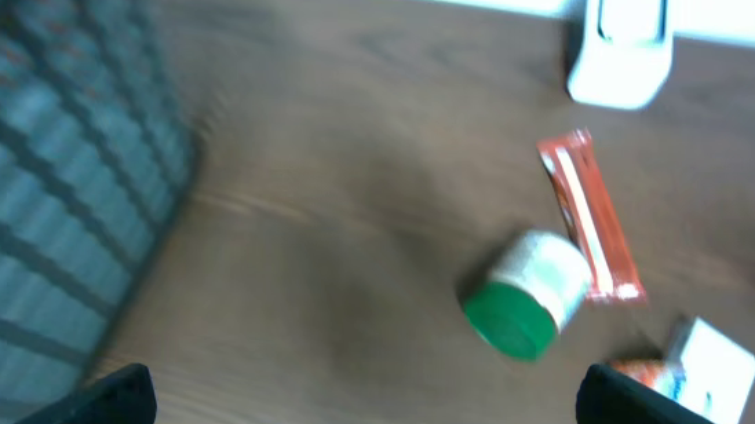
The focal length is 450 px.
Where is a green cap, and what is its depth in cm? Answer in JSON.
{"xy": [511, 320], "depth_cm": 32.1}
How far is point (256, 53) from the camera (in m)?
0.51
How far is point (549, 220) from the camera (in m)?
0.43
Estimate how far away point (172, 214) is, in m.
0.39
